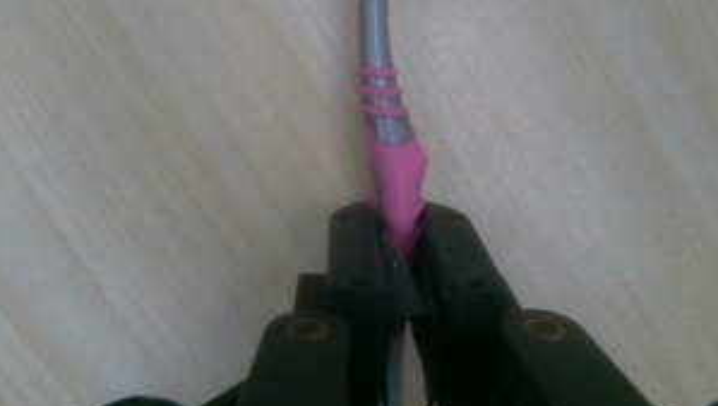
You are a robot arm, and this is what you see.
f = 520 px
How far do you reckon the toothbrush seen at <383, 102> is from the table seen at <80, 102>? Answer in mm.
74 mm
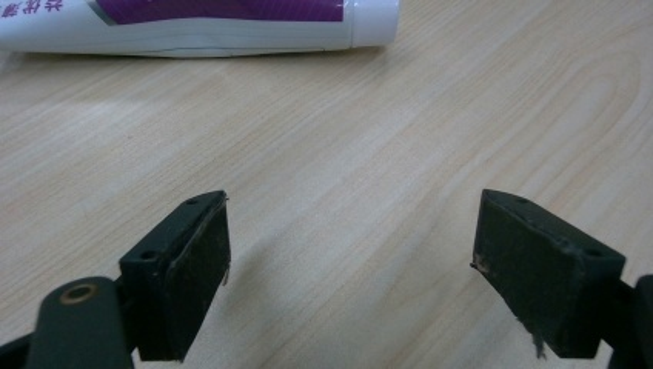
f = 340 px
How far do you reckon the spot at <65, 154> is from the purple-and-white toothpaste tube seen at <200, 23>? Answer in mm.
78 mm
